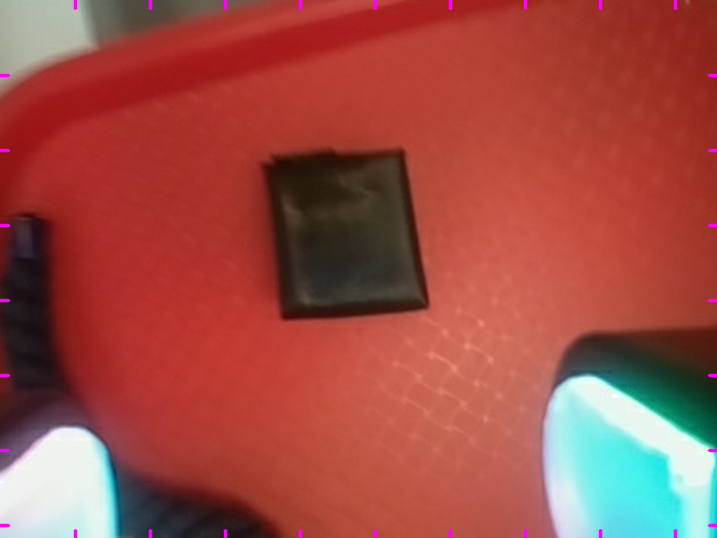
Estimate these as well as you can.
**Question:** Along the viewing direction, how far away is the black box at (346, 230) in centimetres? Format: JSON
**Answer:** {"value_cm": 17.4}

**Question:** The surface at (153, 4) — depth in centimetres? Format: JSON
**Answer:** {"value_cm": 19.8}

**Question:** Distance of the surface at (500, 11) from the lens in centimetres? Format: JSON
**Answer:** {"value_cm": 19.2}

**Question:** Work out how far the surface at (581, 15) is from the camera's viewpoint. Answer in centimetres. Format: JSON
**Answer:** {"value_cm": 19.3}

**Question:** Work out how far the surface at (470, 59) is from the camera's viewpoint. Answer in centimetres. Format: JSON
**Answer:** {"value_cm": 19.3}

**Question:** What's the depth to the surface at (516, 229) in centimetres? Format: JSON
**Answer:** {"value_cm": 19.3}

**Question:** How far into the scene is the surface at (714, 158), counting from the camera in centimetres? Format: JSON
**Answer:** {"value_cm": 19.4}

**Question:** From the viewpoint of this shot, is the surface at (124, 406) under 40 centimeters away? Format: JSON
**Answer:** {"value": true}

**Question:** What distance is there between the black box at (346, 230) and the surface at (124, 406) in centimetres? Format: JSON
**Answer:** {"value_cm": 9.4}

